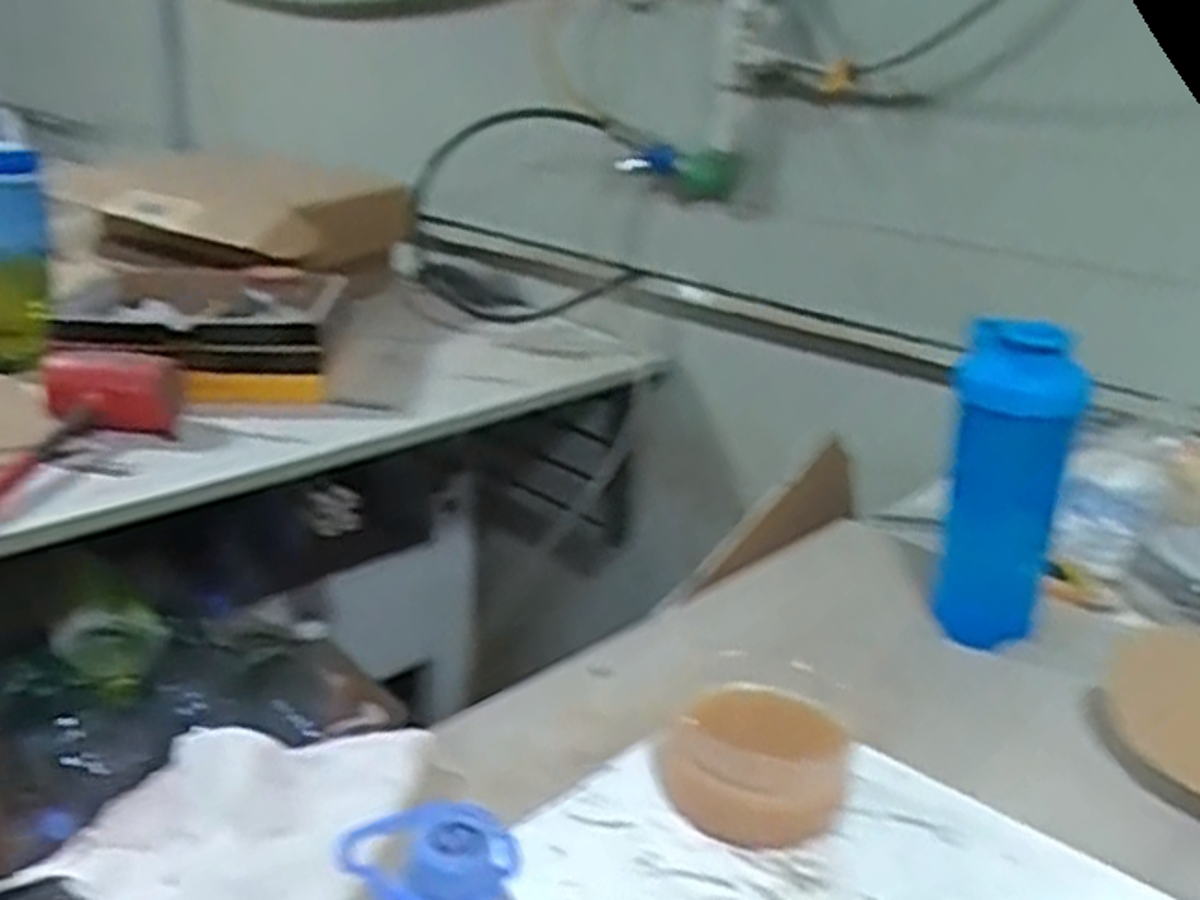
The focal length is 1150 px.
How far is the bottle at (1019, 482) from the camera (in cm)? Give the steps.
Edges: (1027, 320), (992, 650)
Actual size ≈ 22.5 cm
Size in pixels = √((1027 − 992)² + (650 − 320)²) = 332 px
Distance from the camera = focal length × actual size ÷ size in pixels = 1150 × 22.5 ÷ 332 = 77.9 cm
